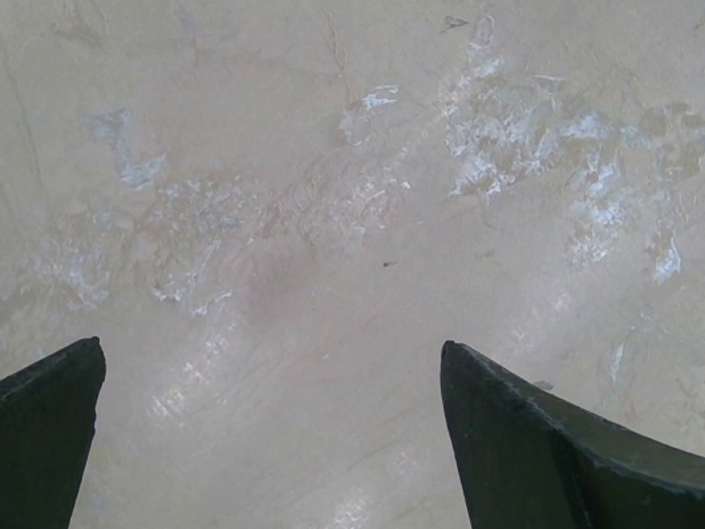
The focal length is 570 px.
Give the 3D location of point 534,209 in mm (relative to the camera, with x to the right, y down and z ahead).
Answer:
(114, -35, 373)

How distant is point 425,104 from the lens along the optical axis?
36.7 centimetres

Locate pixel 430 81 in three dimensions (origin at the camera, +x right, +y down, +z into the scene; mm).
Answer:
(49, -116, 367)

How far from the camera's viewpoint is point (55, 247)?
350mm

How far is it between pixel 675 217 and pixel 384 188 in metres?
0.186

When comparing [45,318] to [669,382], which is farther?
[669,382]

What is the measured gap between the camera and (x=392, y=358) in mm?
367

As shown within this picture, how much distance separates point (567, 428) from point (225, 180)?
0.986 feet

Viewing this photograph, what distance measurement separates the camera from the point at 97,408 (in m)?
0.353

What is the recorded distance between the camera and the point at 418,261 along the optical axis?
1.207 ft

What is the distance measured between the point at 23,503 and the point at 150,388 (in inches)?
10.62

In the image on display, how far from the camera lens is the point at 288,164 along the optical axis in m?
0.361

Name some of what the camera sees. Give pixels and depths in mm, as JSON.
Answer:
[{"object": "table", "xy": [260, 134], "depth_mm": 359}]

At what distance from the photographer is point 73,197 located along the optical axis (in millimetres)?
350

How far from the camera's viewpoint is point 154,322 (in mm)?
356
